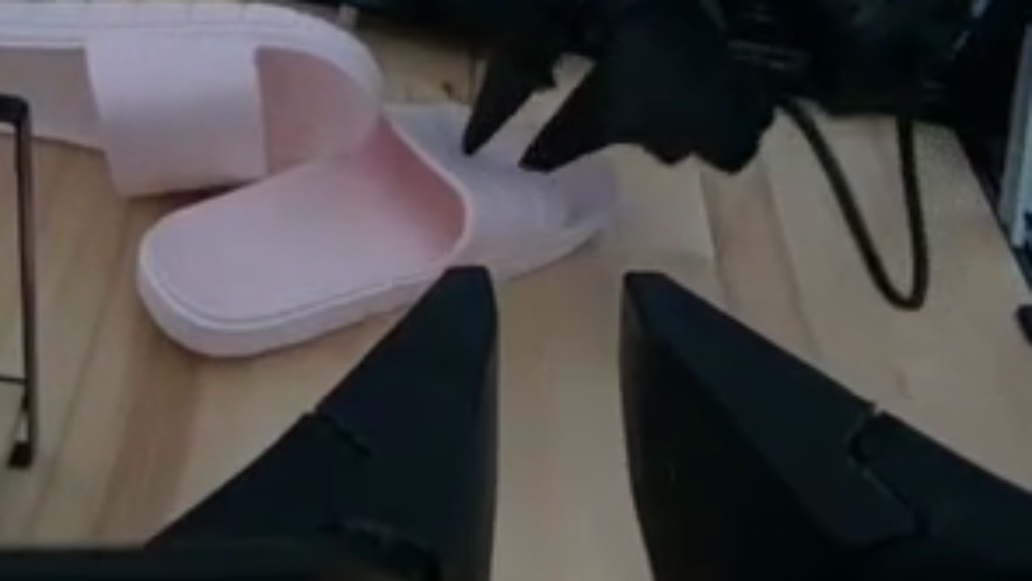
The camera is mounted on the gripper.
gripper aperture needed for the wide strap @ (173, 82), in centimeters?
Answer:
About 7.0 cm.
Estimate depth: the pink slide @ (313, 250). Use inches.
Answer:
About 20.5 in.
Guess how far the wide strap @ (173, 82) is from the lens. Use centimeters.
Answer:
About 49.6 cm.
